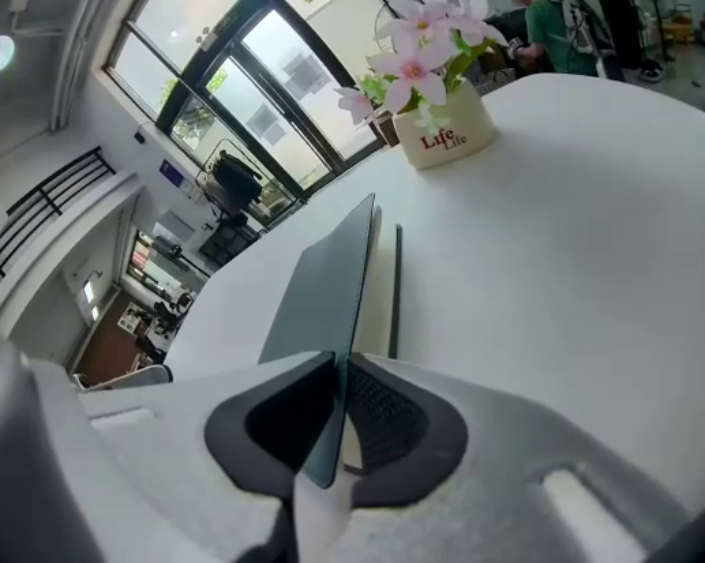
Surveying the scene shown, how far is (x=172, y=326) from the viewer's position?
474.0cm

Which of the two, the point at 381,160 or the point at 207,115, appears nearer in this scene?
the point at 381,160

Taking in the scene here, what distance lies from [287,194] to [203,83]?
210.7 centimetres

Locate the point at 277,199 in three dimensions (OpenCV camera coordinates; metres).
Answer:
(-1.286, -1.382, 3.223)

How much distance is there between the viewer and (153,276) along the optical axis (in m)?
4.76

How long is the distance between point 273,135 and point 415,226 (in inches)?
124.73

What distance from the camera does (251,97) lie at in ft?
6.31

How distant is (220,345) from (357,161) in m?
2.99

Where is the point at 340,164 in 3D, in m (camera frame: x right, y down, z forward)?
(-0.170, -1.694, 2.697)

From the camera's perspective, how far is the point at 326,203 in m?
0.39

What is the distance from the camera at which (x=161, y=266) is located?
139.36 inches

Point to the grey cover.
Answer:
[321,291]

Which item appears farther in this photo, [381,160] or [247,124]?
[247,124]

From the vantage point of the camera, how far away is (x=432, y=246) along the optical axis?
17.3 centimetres

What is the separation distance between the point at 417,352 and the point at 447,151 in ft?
0.73

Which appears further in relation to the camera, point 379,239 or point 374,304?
point 379,239

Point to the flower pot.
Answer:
[438,128]

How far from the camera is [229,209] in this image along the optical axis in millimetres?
2638

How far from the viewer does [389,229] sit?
0.714 feet
